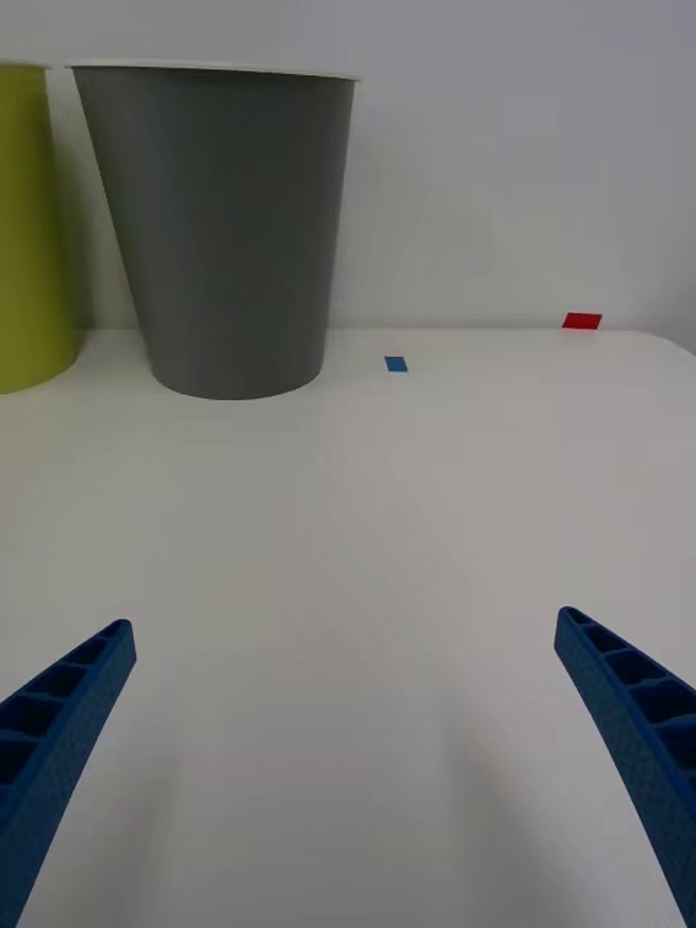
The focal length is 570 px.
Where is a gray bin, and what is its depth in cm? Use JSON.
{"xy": [225, 218], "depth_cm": 38.4}
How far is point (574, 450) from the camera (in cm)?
42.4
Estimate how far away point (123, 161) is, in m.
0.371
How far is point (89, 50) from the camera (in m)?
0.478
